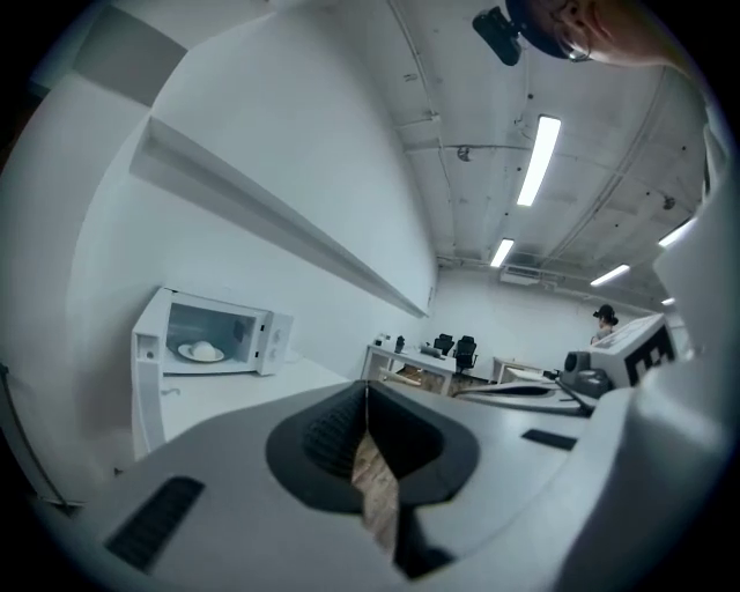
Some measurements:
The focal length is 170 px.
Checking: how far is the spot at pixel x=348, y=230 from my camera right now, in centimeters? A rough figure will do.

111

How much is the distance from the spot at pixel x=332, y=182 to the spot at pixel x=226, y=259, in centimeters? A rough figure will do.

70

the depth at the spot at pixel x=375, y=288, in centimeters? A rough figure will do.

187

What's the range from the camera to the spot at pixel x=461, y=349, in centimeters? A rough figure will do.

401

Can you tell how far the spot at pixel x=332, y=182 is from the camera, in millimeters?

894

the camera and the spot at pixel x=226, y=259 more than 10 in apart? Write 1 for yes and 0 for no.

1

